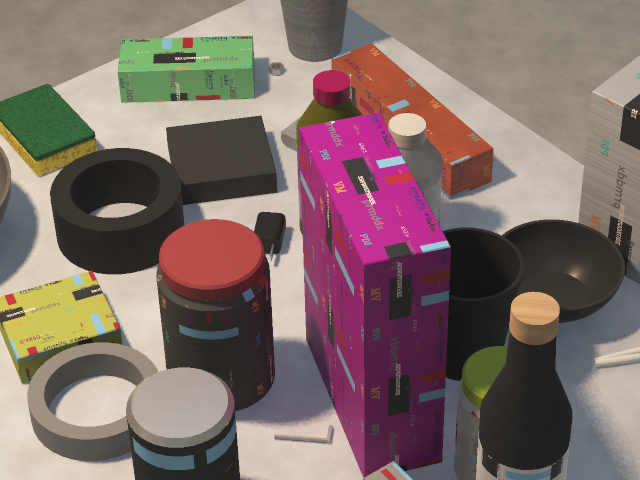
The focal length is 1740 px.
How far off is the plug @ (271, 231) from whoever took this picture?
Approx. 1.45 metres
the depth at the box @ (222, 159)?
Approx. 1.52 metres
Where along the depth axis is the spot at pixel (421, 233), counting from the camera?
Approx. 1.15 metres
Quick one: depth of the spot at pixel (36, 362)?
Approx. 1.34 metres
hey which is further back, the spot at pixel (149, 393) or the spot at pixel (359, 6)
The spot at pixel (359, 6)
Checking: how far is the spot at pixel (221, 431) from my camera right now?
Approx. 1.17 metres
